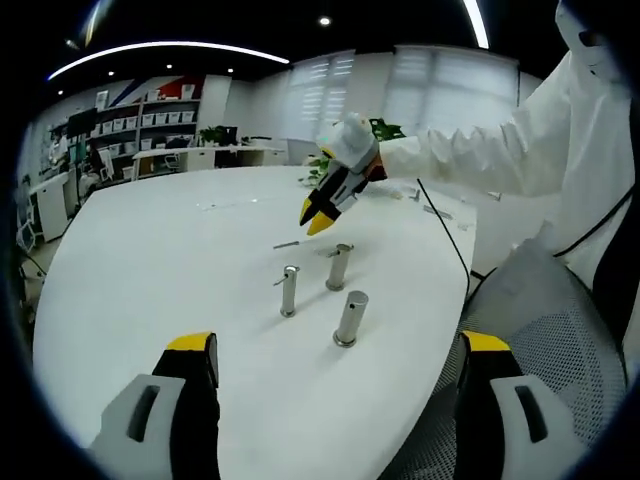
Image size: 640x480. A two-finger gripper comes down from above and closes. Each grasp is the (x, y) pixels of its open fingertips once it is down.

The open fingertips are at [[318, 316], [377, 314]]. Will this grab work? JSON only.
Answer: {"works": true}

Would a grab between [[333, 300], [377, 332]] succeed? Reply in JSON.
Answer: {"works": true}

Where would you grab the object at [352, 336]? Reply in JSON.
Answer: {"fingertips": [[325, 323], [372, 313]]}

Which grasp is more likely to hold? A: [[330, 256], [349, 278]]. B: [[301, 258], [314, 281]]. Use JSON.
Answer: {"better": "A", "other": "misses"}

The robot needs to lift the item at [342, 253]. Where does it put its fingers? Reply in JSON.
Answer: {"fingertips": [[318, 271], [353, 263]]}

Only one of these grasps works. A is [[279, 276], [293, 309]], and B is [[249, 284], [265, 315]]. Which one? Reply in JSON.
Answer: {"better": "A", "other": "misses"}

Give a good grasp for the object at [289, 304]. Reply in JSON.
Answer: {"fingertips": [[268, 283], [309, 298]]}

